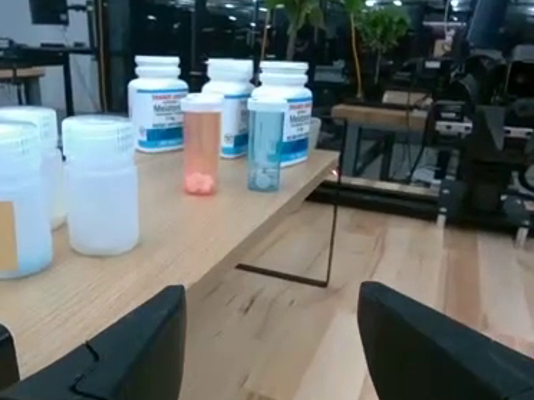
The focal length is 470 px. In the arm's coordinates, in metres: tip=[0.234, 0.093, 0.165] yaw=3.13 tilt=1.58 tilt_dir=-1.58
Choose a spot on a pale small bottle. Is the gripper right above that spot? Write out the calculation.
Pale small bottle: at (98, 135)
Spot straight below the gripper: below the image
Offset right in the image ≈ -0.066 m
Offset up in the image ≈ 0.097 m
Image right, in the arm's axes = (cos(yaw), sin(yaw)) = (cos(3.13), sin(3.13)) = (-1.000, 0.012)
Image up, in the arm's axes = (-sin(yaw), cos(yaw)) = (-0.012, -1.000)
Move = offset right * image right + offset up * image up = -0.066 * (-1.000, 0.012) + 0.097 * (-0.012, -1.000) = (0.065, -0.098) m
New position = tip + move = (0.234, 0.093) + (0.065, -0.098) = (0.299, -0.005) m
Length of the move = sqrt(0.065^2 + (-0.098)^2) = 0.118 m
Lined up (within 0.02 m)? 0.118 >= 0.02, so no
